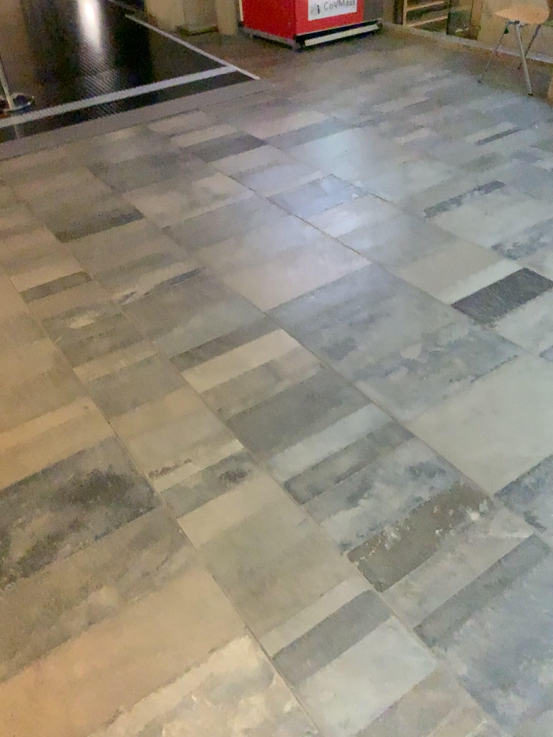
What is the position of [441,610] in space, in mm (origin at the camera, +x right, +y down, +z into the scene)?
(397, 599, 1470)

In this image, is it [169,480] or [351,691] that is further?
[169,480]

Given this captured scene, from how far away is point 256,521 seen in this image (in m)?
1.70

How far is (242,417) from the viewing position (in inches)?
79.5

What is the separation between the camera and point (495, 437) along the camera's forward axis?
1.88 m

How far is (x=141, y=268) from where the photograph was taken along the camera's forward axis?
2809 millimetres

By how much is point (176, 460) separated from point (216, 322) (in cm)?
73

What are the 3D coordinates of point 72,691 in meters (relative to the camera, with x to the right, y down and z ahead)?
(-0.46, 0.74, 1.38)

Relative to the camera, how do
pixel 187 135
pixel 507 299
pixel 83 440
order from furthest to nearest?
pixel 187 135, pixel 507 299, pixel 83 440

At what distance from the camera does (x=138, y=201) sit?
3369 mm

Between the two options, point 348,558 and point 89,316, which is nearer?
point 348,558

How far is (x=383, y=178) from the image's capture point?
342 centimetres

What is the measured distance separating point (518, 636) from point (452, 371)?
0.94 meters

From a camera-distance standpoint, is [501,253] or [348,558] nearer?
[348,558]

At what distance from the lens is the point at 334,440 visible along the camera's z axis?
1919mm

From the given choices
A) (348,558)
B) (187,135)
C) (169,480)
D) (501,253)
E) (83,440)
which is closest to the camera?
(348,558)

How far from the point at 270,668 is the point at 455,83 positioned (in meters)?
4.71

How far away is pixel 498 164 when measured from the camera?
3494 mm

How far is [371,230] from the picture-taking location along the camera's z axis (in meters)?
2.96

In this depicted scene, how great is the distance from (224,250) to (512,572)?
1906 mm

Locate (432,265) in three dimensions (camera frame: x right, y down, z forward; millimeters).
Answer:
(690, -422, 2695)

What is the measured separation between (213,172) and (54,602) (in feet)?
8.89

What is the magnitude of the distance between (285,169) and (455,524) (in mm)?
2529
